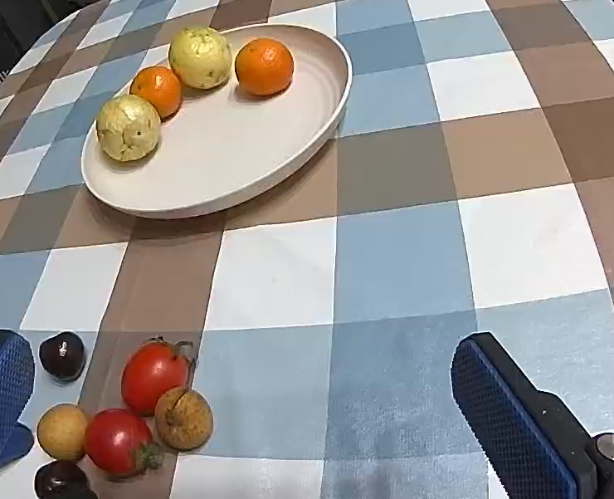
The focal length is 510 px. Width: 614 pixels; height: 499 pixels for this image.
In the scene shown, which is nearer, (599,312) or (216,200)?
(599,312)

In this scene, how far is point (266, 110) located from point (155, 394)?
223 mm

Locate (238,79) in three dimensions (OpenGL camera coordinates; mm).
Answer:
(-50, 128, -366)

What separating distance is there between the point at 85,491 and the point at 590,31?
17.78 inches

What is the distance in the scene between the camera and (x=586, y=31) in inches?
13.07

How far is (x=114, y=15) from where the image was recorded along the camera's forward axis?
0.61 meters

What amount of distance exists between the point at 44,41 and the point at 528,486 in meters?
0.81

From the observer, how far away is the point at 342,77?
344 millimetres

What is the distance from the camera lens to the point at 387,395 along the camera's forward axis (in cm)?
22.0

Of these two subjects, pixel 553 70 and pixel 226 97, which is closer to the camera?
pixel 553 70

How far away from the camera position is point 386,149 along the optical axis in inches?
12.27

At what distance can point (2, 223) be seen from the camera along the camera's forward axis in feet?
1.25

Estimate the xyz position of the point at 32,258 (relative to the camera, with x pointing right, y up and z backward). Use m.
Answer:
(-0.203, -0.011, -0.340)

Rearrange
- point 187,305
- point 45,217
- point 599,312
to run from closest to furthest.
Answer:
point 599,312 < point 187,305 < point 45,217

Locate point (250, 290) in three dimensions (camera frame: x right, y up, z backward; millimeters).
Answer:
(-31, -22, -275)

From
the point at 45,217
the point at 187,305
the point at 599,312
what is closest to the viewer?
the point at 599,312

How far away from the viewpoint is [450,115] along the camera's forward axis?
316mm

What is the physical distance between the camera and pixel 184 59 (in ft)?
1.22

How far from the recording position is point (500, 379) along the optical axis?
9.3 centimetres

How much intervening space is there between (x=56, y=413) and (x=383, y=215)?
0.669ft

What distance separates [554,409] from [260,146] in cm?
28.8

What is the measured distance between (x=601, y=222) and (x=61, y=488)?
30.1 centimetres

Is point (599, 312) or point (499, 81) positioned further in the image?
point (499, 81)
